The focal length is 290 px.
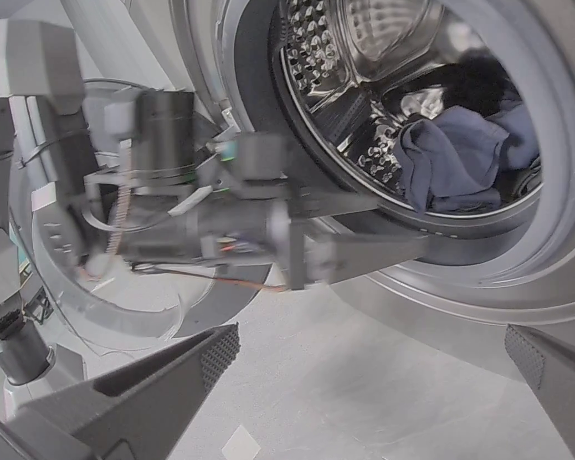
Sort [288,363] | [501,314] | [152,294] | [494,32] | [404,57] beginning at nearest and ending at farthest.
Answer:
[494,32] < [501,314] < [404,57] < [152,294] < [288,363]

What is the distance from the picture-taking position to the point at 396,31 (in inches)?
14.28

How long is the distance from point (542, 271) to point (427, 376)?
41.8cm

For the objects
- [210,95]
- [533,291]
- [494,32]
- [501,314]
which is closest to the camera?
[494,32]

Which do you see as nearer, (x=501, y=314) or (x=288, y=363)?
(x=501, y=314)

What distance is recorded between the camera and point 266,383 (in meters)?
0.693

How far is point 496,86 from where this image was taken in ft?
1.013

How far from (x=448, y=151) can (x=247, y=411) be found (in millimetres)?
715

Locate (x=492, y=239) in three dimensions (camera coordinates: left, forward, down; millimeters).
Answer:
(-188, 225, 15)

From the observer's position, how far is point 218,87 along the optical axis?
30.4cm

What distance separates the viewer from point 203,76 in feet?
0.995

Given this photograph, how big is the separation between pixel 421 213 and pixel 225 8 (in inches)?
11.59

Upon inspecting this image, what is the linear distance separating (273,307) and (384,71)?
69.1 centimetres

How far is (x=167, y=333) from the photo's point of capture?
20.63 inches

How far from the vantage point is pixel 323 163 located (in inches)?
14.80

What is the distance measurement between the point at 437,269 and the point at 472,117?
18.3 centimetres

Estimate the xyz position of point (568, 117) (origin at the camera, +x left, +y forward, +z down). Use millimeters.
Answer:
(-113, 75, -44)

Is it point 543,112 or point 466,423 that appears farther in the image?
point 466,423

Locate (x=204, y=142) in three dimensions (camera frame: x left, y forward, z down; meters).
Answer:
(0.103, 0.341, -0.102)

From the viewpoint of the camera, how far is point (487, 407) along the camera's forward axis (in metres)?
0.375

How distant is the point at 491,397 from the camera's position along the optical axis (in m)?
0.381

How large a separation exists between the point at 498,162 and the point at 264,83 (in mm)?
286

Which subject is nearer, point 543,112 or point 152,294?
point 543,112
